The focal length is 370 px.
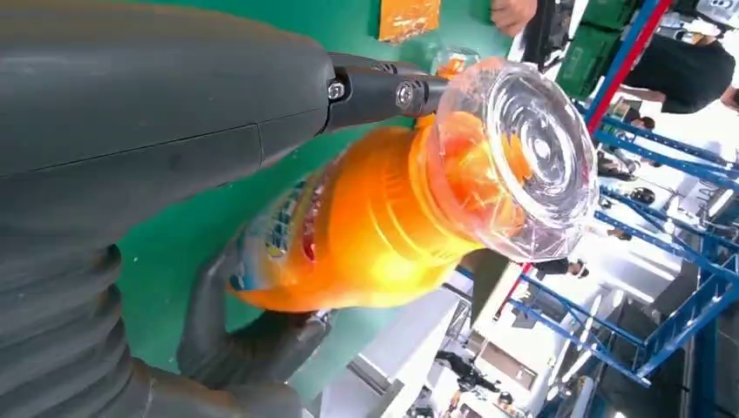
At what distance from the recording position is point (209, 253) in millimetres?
378

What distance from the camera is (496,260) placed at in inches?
35.10

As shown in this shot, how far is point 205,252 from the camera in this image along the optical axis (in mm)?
371

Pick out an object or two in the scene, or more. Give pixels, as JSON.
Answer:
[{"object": "bottle", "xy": [383, 226]}]
